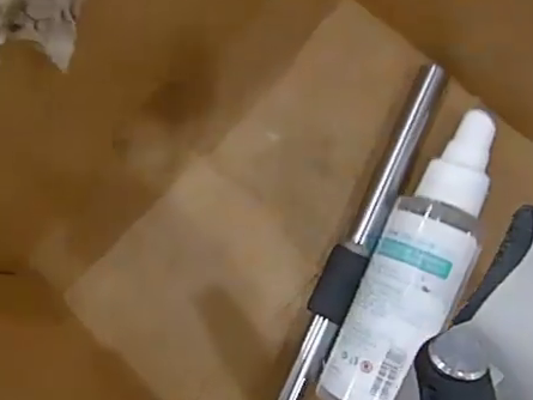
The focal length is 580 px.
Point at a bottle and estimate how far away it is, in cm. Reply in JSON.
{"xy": [428, 248], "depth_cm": 20.8}
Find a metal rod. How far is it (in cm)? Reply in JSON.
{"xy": [391, 177], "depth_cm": 26.7}
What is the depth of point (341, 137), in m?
0.276
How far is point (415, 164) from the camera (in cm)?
26.8
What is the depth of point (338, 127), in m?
0.277
